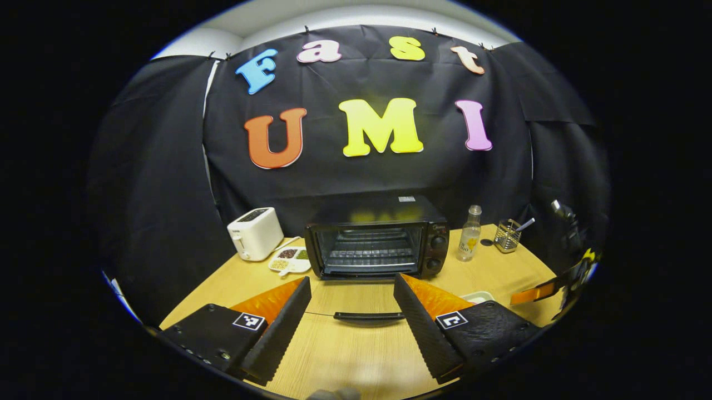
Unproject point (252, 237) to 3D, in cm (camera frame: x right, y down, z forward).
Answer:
(-32.4, 12.0, 48.9)

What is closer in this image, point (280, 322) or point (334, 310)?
point (280, 322)

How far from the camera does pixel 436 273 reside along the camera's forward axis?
382mm

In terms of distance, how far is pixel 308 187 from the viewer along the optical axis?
699 millimetres

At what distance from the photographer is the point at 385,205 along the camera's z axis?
1.530 ft

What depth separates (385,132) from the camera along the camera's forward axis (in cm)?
64.5

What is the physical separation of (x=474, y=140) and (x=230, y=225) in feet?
3.368

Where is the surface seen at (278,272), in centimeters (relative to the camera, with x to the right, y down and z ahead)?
(-23.1, 23.7, 47.0)

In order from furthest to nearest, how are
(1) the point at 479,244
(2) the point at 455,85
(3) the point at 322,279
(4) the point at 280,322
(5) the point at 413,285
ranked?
(2) the point at 455,85
(1) the point at 479,244
(3) the point at 322,279
(5) the point at 413,285
(4) the point at 280,322

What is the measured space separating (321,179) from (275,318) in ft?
2.134

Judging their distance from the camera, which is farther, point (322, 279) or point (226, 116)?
point (226, 116)

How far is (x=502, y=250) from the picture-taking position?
1.346 feet

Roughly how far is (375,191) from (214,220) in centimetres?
77.1

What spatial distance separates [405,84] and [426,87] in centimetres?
9.6

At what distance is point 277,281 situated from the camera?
42.9 cm

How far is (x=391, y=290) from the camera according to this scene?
1.232 ft

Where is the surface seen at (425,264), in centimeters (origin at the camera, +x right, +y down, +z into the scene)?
(16.7, 16.2, 37.2)

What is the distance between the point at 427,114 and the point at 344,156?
41.3 centimetres

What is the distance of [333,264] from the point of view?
446mm

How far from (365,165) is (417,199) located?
27.7 cm

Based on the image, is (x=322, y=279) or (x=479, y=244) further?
(x=479, y=244)

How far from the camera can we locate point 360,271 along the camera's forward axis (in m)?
0.415

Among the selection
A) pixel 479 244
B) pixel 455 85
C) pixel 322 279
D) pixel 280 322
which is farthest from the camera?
pixel 455 85
